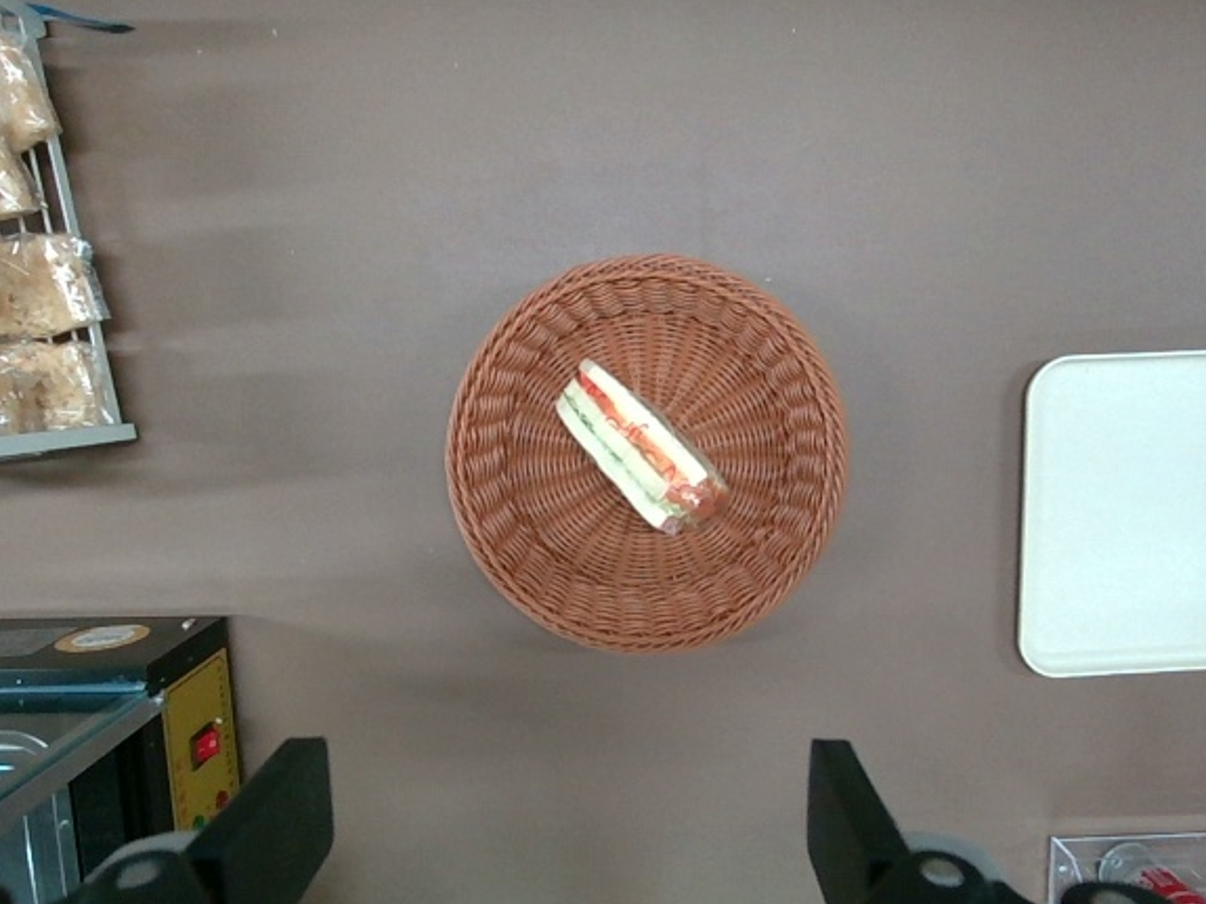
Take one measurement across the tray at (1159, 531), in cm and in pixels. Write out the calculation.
Actual size ≈ 25.4 cm
Endpoints: (1159, 353), (1159, 670)
Size in pixels = 670 − 353 = 317 px
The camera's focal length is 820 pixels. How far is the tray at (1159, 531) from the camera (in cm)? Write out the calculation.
Depth = focal length × actual size / size in pixels = 820 × 25.4 / 317 = 65.7 cm
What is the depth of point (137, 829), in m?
0.56
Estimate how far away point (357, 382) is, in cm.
61.2
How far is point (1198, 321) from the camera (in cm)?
61.5
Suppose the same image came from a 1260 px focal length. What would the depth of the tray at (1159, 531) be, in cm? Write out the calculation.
Depth = focal length × actual size / size in pixels = 1260 × 25.4 / 317 = 101.0 cm
